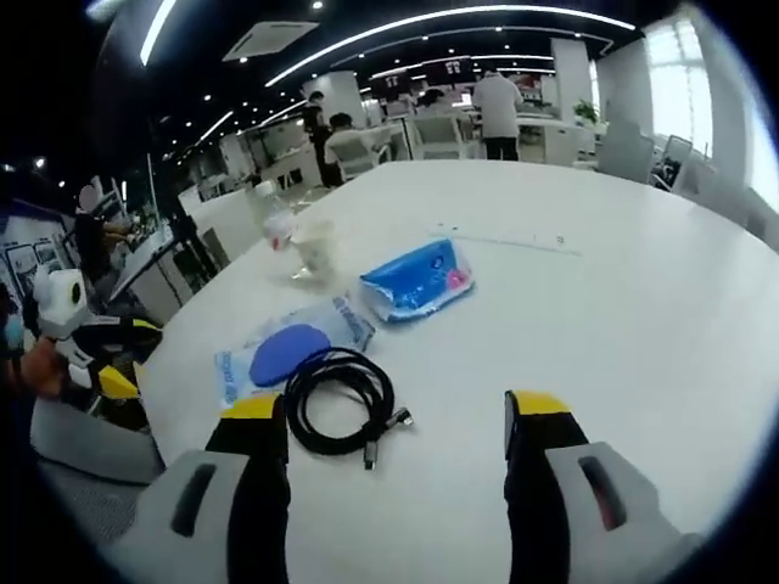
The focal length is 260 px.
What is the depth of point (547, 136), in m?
2.030
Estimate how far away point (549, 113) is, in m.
2.508
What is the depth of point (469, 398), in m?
0.214
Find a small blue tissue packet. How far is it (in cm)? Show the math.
Position in the image: (412, 286)
Edge pixels: (404, 256), (430, 313)
Apparent size = sqrt((430 - 404)^2 + (313 - 256)^2) = 63 px
Physical size ≈ 8.0 cm
Depth = focal length * physical size / apparent size = 260 * 8.0 / 63 = 33.0 cm
